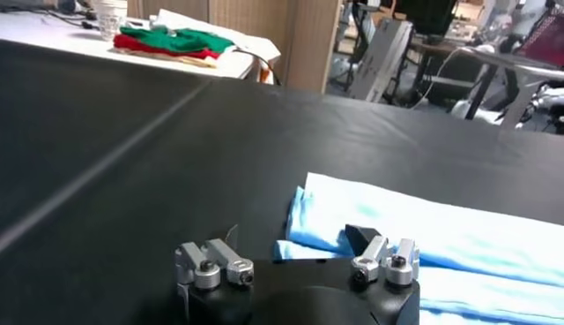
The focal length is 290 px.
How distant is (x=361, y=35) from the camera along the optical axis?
3397 millimetres

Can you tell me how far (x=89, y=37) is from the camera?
2.331 ft

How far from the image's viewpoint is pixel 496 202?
1.060 feet

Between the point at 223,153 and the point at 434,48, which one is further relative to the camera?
the point at 434,48

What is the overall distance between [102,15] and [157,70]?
281 mm

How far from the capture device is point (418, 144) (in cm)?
42.6

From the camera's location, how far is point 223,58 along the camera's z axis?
70.2 cm

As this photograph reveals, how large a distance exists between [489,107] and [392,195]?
3170 mm

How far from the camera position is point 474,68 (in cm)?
322.8

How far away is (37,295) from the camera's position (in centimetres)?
17.1

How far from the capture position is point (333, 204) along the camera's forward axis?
0.26 m

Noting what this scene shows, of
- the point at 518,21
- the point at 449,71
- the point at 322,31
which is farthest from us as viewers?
the point at 449,71

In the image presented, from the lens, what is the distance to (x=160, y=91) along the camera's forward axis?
1.530 ft

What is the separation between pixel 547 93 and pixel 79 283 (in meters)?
2.32

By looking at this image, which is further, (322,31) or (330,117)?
(322,31)

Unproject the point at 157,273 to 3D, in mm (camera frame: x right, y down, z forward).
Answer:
(-84, 74, 194)

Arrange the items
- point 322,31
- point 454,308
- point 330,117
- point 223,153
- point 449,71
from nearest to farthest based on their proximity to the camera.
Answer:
point 454,308 → point 223,153 → point 330,117 → point 322,31 → point 449,71

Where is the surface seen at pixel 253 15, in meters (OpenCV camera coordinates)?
(-0.162, -0.825, 1.614)

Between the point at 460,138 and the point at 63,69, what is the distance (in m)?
0.68

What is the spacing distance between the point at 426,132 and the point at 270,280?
1.356 feet

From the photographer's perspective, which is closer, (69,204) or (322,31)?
(69,204)

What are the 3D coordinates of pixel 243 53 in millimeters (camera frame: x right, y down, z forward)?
(-107, -304, 801)

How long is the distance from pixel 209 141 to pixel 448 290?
0.28 meters
